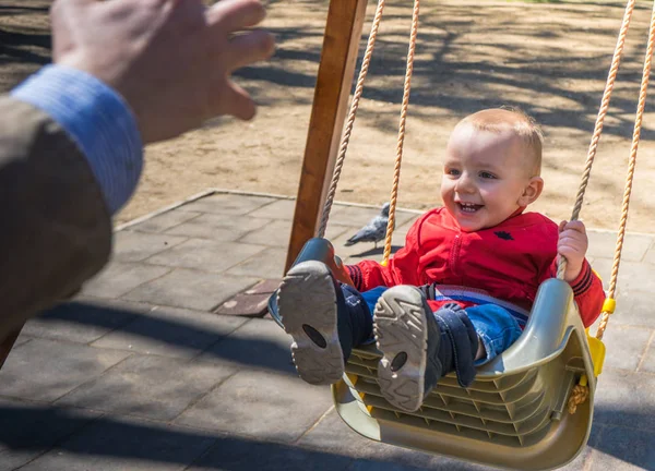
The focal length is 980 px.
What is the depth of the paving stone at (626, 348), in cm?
424.6
